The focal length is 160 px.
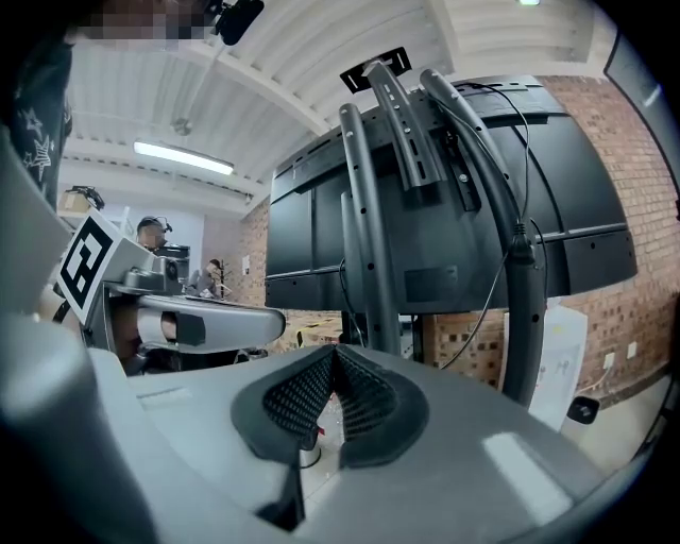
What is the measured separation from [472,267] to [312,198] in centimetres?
45.4

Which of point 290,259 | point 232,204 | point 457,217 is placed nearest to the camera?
point 457,217

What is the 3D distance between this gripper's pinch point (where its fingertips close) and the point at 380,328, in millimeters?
125

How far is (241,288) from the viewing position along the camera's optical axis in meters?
2.45

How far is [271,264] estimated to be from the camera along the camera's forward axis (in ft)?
1.87

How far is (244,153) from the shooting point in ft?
5.37

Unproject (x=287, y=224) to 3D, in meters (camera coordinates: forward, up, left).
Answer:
(0.540, 0.160, 0.184)

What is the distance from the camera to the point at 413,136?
9.51 inches

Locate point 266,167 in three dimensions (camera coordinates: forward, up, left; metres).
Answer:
(1.992, 1.500, 1.071)

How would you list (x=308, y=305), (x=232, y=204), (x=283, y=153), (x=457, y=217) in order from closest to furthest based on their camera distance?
(x=457, y=217), (x=308, y=305), (x=283, y=153), (x=232, y=204)

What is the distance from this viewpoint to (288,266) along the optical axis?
503 mm

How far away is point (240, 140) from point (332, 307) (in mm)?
2256

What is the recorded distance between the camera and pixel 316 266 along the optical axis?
433 mm

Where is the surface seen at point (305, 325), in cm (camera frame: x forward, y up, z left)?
(103.3, -37.4, 22.9)

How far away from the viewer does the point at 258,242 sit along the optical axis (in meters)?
2.15

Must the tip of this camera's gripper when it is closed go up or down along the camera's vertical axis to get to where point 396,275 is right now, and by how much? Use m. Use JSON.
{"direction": "up", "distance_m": 0.043}

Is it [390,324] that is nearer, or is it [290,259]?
[390,324]

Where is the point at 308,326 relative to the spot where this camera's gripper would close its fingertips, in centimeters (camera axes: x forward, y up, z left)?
(88.4, -31.2, 19.2)

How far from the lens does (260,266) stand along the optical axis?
2.07 metres

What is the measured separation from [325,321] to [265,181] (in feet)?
8.05

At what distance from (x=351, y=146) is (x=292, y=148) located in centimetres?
203.2

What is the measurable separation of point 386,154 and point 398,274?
260 millimetres

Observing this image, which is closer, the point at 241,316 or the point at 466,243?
the point at 241,316

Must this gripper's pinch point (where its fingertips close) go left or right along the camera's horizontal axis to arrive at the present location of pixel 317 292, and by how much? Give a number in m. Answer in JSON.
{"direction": "left", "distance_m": 0.050}

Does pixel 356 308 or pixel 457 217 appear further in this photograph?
pixel 356 308

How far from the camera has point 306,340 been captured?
844 mm

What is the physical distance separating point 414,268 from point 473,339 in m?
0.81
